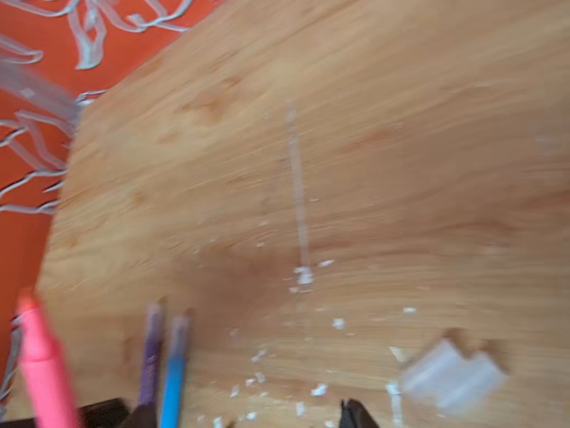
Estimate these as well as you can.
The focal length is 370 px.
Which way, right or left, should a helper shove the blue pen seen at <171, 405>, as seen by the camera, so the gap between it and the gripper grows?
left

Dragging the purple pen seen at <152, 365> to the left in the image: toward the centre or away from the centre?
away from the centre

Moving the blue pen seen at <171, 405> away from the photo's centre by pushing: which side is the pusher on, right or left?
right

